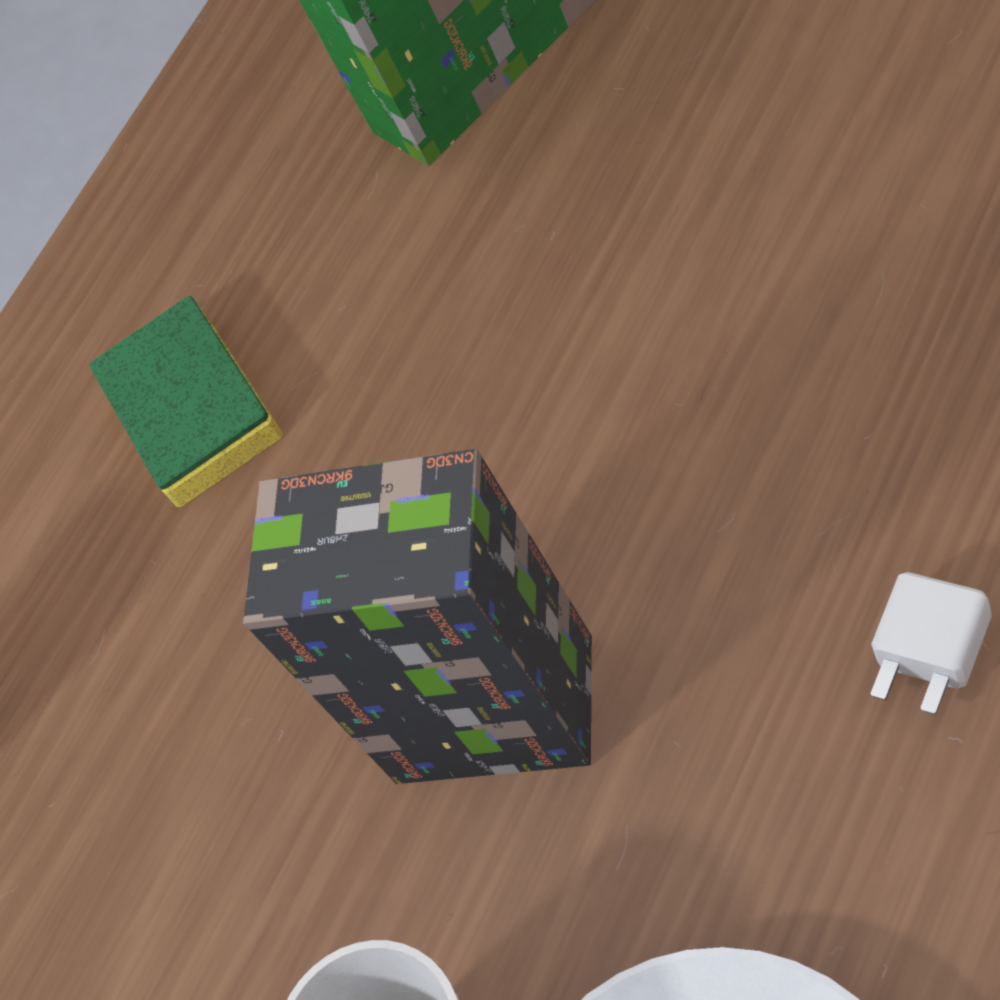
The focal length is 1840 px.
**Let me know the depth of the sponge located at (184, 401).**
About 97.4 cm

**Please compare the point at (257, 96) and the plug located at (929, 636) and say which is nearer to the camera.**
The plug located at (929, 636)

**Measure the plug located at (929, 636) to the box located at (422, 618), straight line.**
About 22.3 cm

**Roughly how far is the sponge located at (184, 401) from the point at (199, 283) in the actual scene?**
About 10.5 cm

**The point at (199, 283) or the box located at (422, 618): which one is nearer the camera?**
The box located at (422, 618)

